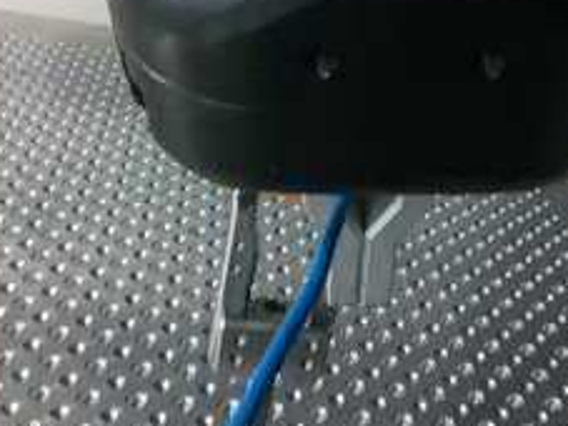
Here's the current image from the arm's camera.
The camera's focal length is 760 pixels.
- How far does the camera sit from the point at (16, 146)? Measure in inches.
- Approximately 19.8 in.
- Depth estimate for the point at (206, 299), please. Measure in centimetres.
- It's about 39.6 cm away.
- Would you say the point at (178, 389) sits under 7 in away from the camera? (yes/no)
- No
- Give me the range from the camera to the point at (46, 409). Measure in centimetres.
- Looks like 31.7 cm.
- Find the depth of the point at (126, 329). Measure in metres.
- The camera is 0.366 m from the point at (126, 329).
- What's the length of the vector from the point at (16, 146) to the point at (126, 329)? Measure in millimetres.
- Roughly 196 mm.
